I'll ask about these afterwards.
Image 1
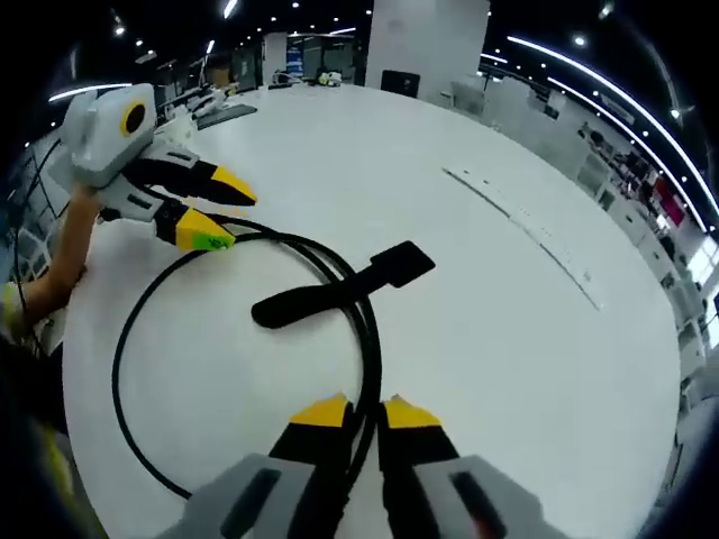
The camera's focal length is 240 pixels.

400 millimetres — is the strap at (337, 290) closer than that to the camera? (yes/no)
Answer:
Yes.
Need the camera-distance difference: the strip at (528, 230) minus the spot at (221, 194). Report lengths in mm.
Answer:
73 millimetres.
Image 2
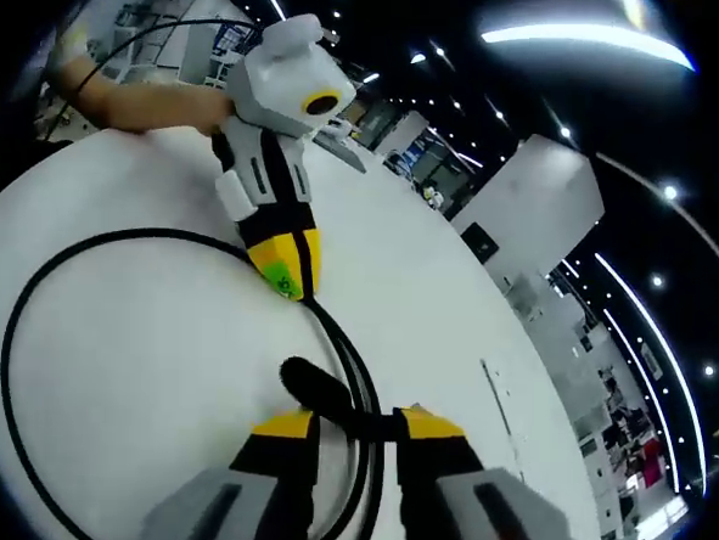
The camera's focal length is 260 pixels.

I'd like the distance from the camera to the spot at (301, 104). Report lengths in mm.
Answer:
136 millimetres.
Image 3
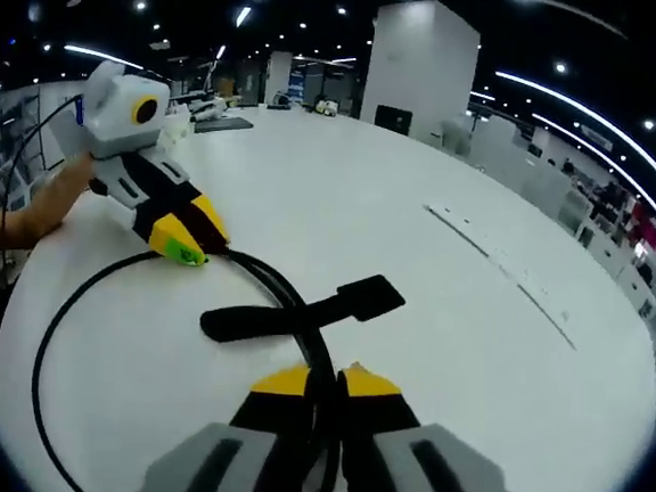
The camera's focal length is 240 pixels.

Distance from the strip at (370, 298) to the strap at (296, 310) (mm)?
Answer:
57 millimetres.
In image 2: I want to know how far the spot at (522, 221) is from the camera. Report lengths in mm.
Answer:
2542 millimetres.
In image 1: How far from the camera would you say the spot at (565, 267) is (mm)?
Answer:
212 millimetres.
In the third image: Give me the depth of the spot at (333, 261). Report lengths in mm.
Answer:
205 millimetres.
